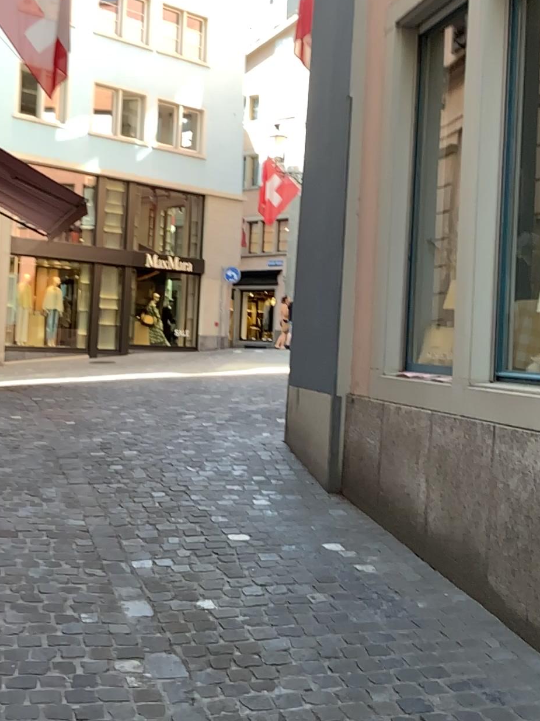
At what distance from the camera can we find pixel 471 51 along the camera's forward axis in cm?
437

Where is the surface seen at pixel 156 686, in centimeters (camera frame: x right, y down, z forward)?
(-37, 105, 310)

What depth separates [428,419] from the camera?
467 centimetres

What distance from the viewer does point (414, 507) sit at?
4740 millimetres

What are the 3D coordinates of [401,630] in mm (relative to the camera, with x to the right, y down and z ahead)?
(510, 1040, 3690)

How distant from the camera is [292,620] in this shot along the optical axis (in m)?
3.73

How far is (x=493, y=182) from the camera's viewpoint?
14.2 ft

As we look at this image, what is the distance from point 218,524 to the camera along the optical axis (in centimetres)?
492

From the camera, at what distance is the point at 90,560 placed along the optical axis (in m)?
4.22

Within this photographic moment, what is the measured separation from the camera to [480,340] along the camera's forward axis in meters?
4.36

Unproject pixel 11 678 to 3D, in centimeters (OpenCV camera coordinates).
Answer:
(-82, 101, 304)

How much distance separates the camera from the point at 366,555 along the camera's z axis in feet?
15.0
